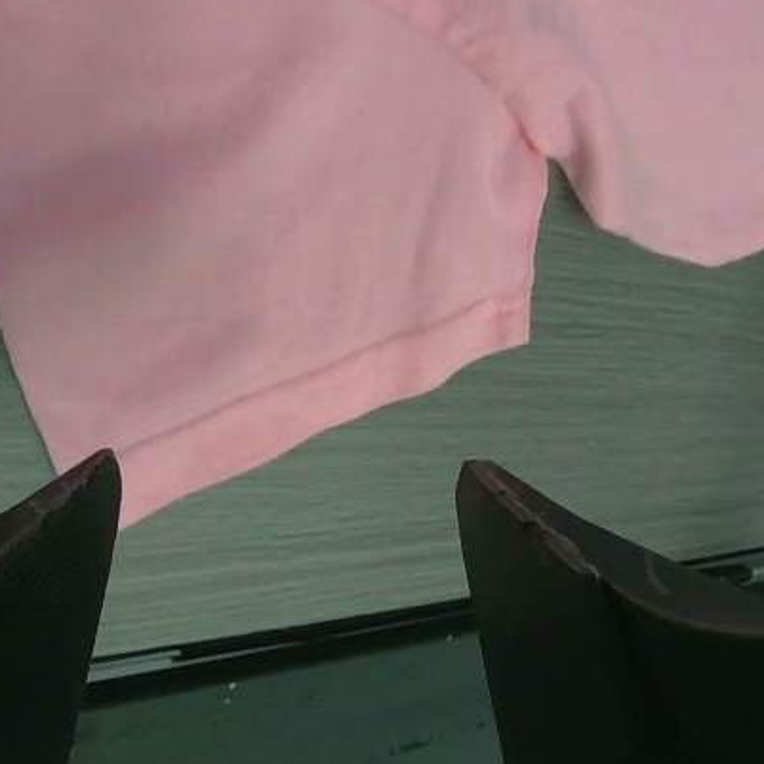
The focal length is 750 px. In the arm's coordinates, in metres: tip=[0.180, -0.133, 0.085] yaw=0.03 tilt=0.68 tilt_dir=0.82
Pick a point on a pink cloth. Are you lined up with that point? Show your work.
Pink cloth: at (235, 151)
Spot straight below the gripper: (164, 353)
Gap right in the picture ≈ 0.023 m
Gap up in the picture ≈ 0.052 m
Picture right, in the arm's axes = (cos(yaw), sin(yaw)) = (cos(0.03), sin(0.03)) = (1.000, 0.030)
Picture up, in the arm's axes = (-sin(yaw), cos(yaw)) = (-0.030, 1.000)
Move = gap right × picture right + gap up × picture up = 0.023 × (1.000, 0.030) + 0.052 × (-0.030, 1.000) = (0.021, 0.053) m
Target = tip + move = (0.180, -0.133) + (0.021, 0.053) = (0.201, -0.080) m
Distance to move = √(0.021² + 0.053²) = 0.057 m
Lined up (within 0.02 m)? 0.057 ≥ 0.02, so no
